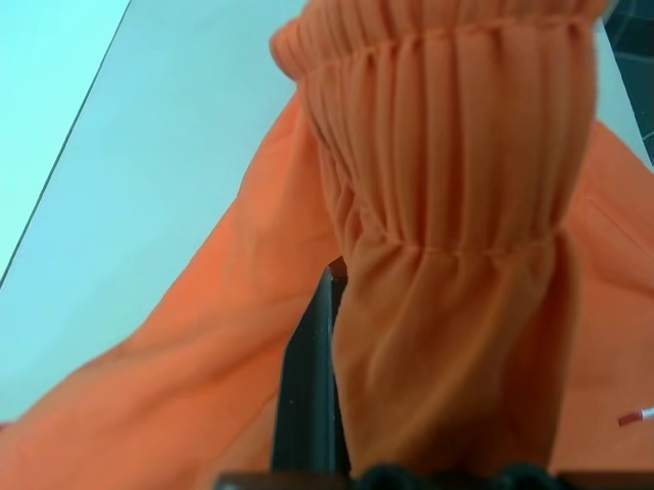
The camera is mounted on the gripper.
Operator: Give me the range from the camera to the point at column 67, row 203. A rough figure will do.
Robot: Maybe 0.26 metres.
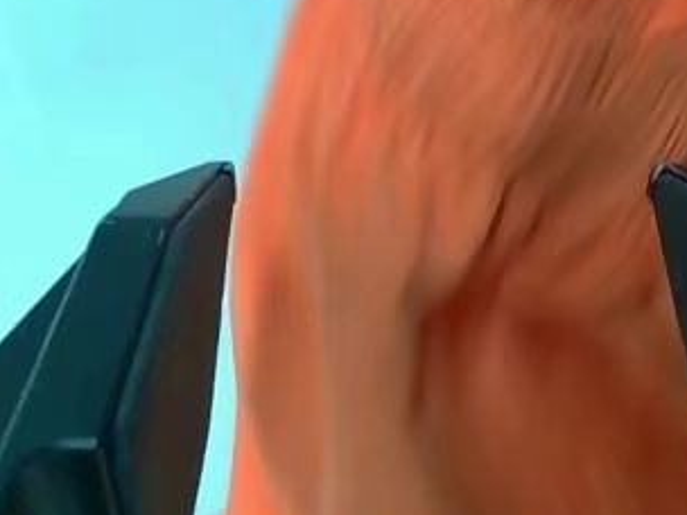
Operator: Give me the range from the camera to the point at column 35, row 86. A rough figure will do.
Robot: Maybe 0.41 metres.
